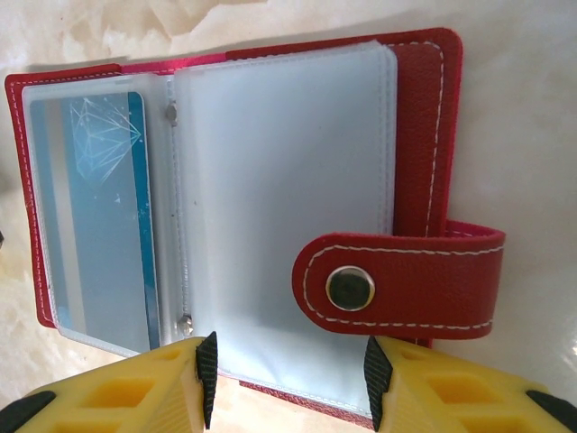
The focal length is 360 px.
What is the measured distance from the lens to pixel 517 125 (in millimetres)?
75

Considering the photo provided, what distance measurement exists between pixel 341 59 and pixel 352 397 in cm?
8.7

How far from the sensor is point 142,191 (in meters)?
0.109

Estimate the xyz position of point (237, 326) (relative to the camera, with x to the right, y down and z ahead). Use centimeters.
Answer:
(-1.5, 3.2, 10.7)

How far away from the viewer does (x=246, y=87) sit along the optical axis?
0.295ft

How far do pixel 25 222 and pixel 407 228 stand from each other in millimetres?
169

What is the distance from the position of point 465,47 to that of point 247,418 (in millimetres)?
130

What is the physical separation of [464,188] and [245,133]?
5.5cm

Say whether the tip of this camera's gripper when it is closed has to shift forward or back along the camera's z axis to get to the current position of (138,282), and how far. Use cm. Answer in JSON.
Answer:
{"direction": "forward", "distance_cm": 2.4}

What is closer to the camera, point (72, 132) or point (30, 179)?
point (72, 132)

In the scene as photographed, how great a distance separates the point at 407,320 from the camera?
7.0cm

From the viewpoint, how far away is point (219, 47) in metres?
0.102

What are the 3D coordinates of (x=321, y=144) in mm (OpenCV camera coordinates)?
(8, -18, 84)

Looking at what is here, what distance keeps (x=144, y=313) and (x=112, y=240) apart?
0.027 meters

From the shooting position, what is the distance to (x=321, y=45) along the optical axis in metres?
0.087

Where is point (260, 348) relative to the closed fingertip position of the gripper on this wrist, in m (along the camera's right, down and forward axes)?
(-0.009, 0.003, 0.012)

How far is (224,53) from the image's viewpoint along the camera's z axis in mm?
100

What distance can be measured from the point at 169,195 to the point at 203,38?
4.7 cm

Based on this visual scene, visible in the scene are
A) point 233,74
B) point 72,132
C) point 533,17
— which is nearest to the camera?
point 533,17

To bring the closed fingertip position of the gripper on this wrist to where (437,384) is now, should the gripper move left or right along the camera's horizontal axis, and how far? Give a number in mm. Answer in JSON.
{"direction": "right", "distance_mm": 29}

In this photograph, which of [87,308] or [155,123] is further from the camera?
[87,308]

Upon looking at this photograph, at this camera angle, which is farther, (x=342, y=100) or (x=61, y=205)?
(x=61, y=205)

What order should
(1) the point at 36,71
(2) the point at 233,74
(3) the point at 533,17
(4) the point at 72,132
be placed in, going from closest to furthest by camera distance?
1. (3) the point at 533,17
2. (2) the point at 233,74
3. (4) the point at 72,132
4. (1) the point at 36,71

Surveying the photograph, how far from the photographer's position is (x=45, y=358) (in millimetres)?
179

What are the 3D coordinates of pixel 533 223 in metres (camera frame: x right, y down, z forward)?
(0.054, 0.001, 0.077)

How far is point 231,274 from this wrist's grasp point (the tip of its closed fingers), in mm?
28

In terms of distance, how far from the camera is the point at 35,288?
0.156 meters
